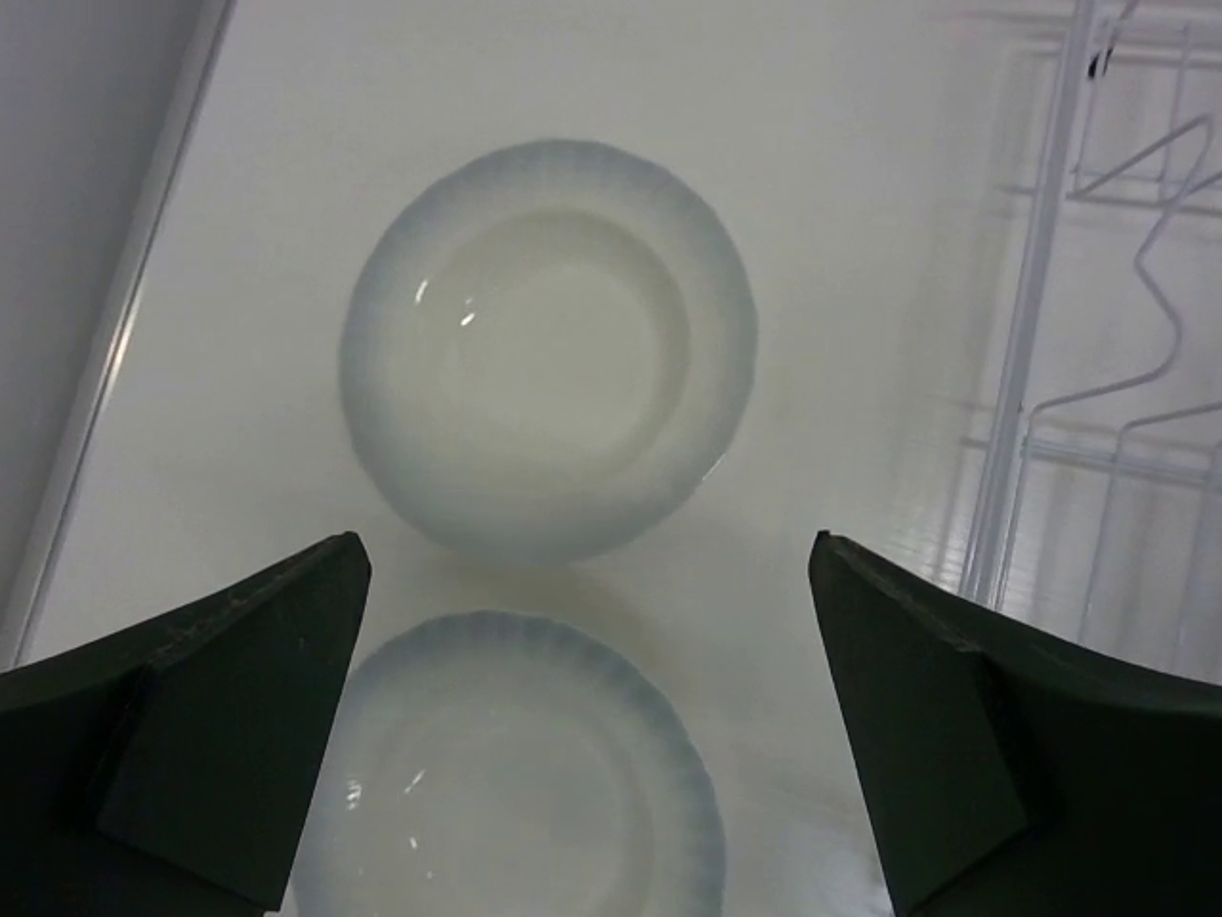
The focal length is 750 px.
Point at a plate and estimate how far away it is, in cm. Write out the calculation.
Location: (548, 348)
Edge pixels: (367, 467), (729, 235)
Size in the image = √((729 - 367)² + (467 - 235)²) = 430 px
True size ≈ 19.2 cm
Distance = focal length · true size / size in the image = 750 · 19.2 / 430 = 33.5 cm
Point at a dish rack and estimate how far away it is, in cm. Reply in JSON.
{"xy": [1121, 434], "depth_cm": 29.2}
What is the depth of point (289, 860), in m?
0.116
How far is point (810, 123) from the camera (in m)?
0.337
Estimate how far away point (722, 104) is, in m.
0.346
